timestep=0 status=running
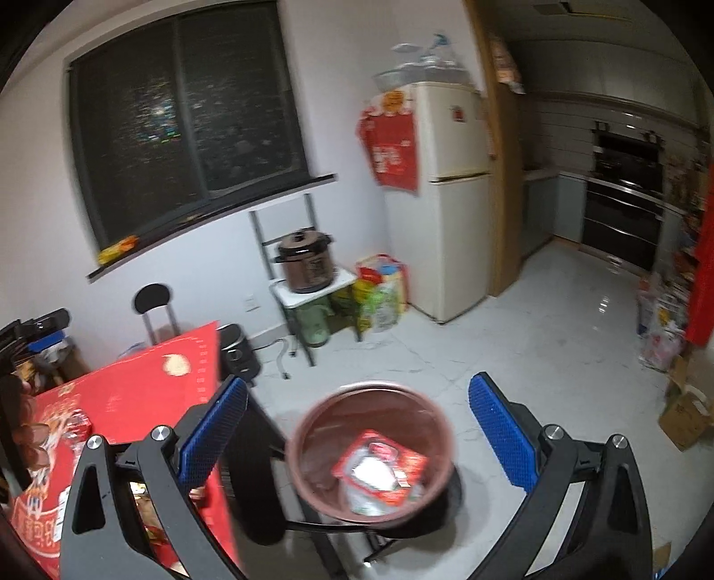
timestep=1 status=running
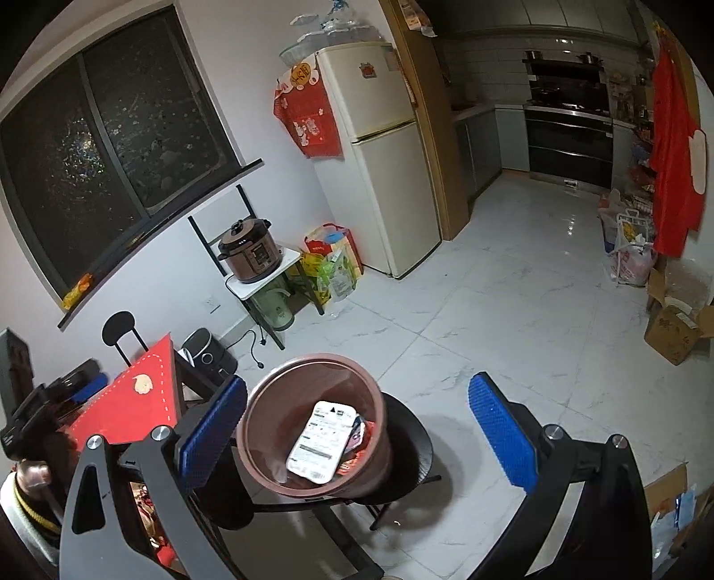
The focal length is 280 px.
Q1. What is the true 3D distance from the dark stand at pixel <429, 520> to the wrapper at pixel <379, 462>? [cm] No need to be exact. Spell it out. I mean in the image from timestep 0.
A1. Twenty centimetres.

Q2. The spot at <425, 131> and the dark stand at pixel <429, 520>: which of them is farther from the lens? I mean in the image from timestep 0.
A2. The spot at <425, 131>.

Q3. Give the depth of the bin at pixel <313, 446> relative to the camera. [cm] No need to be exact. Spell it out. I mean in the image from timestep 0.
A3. Forty-three centimetres.

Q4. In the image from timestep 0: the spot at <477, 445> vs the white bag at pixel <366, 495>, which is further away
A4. The spot at <477, 445>.

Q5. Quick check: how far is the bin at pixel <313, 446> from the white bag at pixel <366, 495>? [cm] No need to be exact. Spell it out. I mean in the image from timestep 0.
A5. Fourteen centimetres.

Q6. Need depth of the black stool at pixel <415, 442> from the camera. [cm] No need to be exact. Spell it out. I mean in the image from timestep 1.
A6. Fifty-six centimetres.

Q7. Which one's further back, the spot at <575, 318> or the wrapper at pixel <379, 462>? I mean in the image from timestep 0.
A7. The spot at <575, 318>.

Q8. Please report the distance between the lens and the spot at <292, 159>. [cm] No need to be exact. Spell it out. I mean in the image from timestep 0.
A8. One hundred fifty-four centimetres.

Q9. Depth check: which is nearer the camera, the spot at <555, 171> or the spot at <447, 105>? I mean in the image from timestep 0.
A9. The spot at <447, 105>.

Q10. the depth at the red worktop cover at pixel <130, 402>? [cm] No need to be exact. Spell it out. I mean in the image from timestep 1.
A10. Fifty centimetres.

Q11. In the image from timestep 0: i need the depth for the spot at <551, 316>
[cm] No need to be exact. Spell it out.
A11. One hundred forty-seven centimetres.

